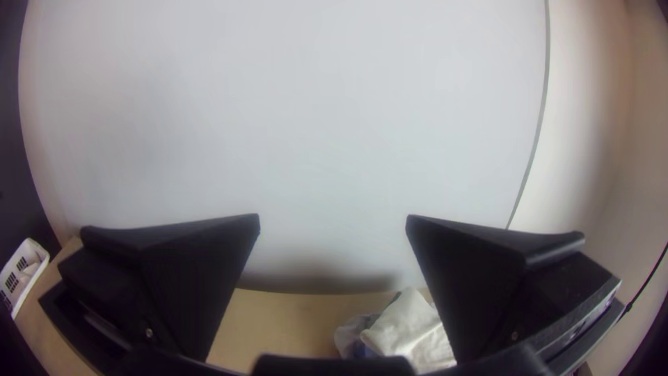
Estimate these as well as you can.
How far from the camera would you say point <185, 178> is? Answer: Roughly 48.3cm.
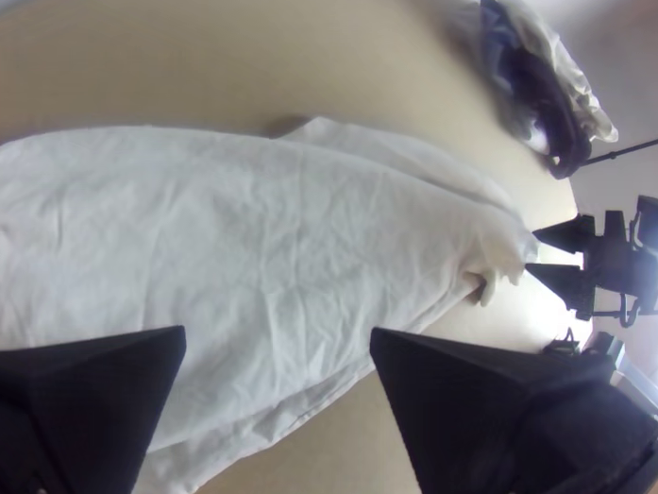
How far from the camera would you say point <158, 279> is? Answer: Roughly 18.3cm.
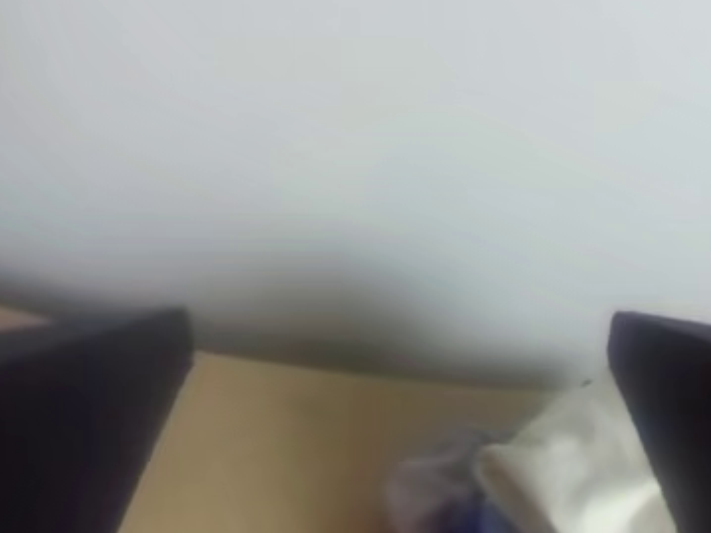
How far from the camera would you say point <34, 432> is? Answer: Roughly 7.0cm.
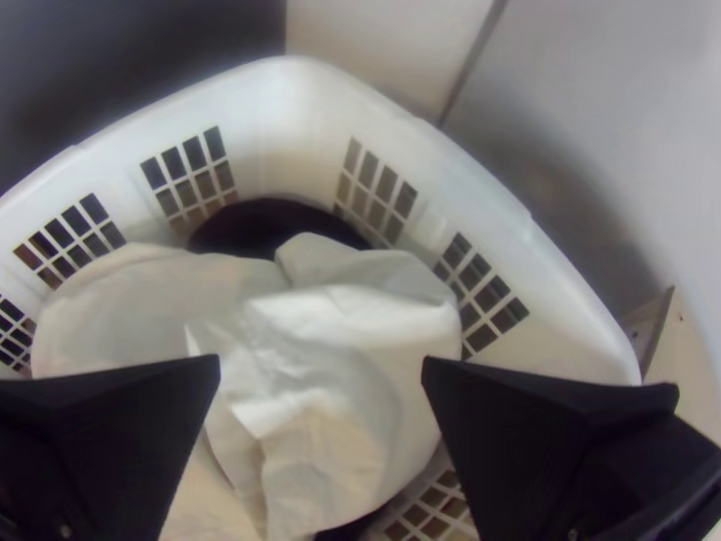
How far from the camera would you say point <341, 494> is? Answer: Roughly 18.4cm.
